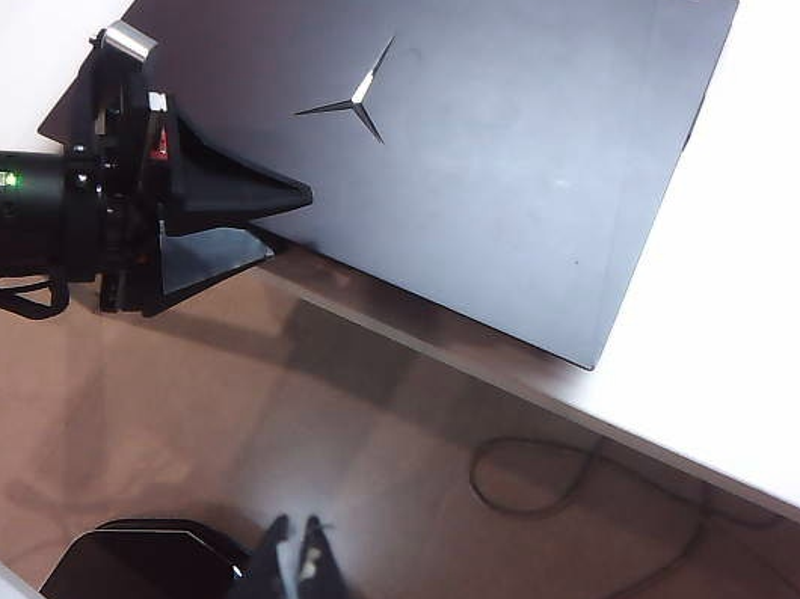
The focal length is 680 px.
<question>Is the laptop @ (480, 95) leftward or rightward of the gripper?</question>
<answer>Right.</answer>
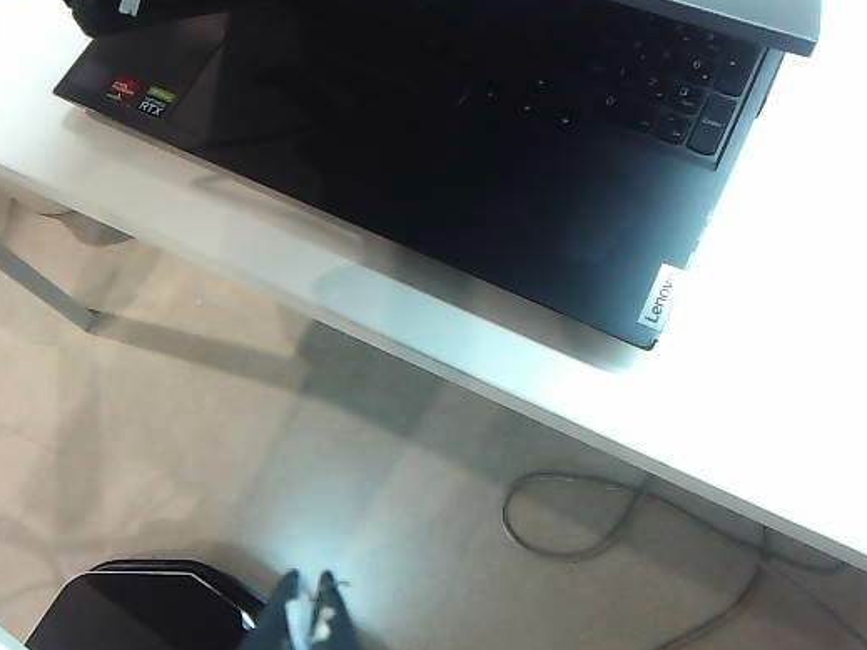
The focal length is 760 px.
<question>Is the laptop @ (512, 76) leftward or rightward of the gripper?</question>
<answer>Right.</answer>
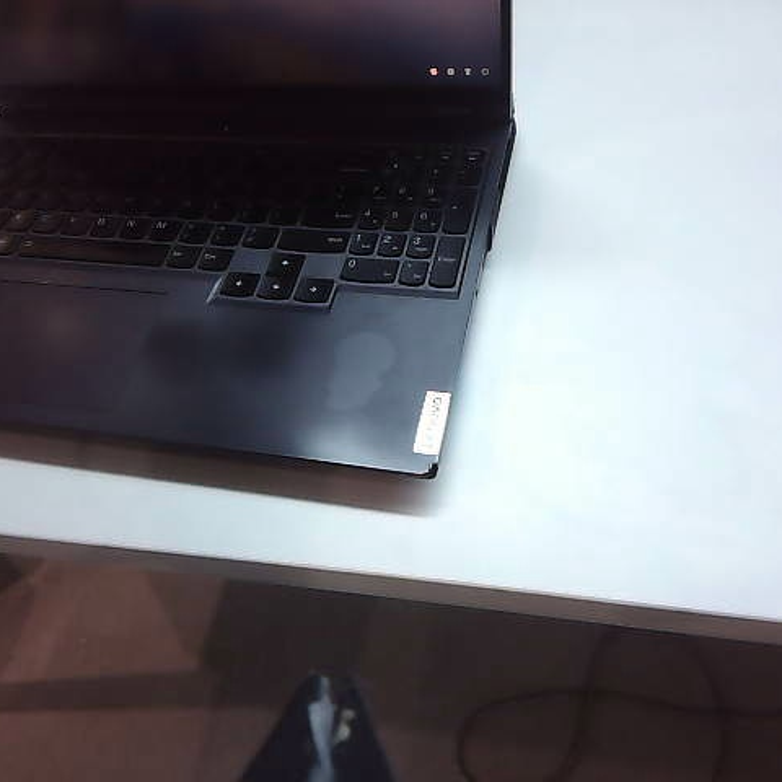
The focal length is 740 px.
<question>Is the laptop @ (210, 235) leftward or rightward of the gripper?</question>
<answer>Left.</answer>
